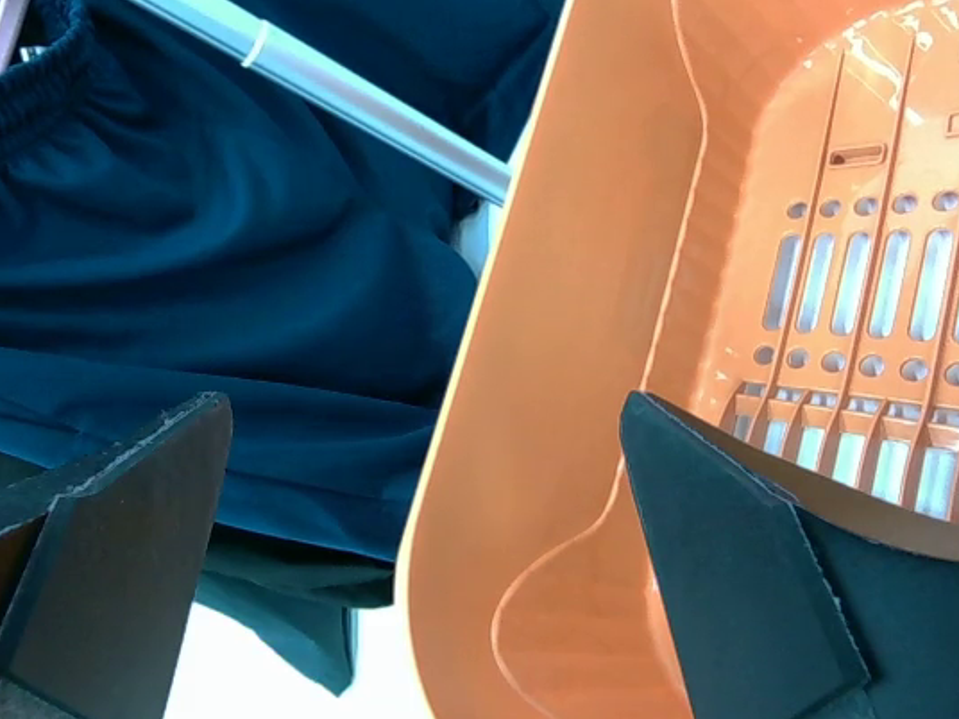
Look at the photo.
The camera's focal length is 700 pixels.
The forward offset of the pink bar located at (0,42) from the gripper's fingertips along the gripper's axis is 249 millimeters.
With respect to the gripper tips, the lateral displacement of the pink bar located at (0,42) is 213 millimeters to the left.
